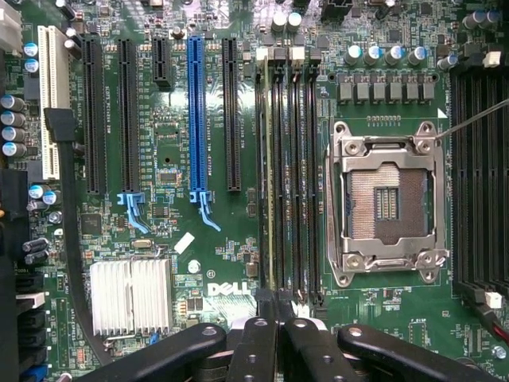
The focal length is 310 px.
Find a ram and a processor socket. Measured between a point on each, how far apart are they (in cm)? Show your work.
Ram: at (270, 183), depth ≈ 19.2 cm
Processor socket: at (387, 203), depth ≈ 19.5 cm
Gap in the image plane ≈ 7.4 cm
Depth gap = 19.5 - 19.2 = 0.3 cm
Total distance = sqrt(gap in the image plane^2 + depth gap^2) = sqrt(7.4^2 + 0.3^2) = 7.4 cm
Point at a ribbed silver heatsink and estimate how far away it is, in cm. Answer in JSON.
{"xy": [131, 297], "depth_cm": 18.2}
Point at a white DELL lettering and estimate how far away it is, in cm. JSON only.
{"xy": [231, 289], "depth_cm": 19.4}
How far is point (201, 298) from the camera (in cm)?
19.3
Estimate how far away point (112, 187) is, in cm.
19.0
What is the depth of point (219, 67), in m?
0.192
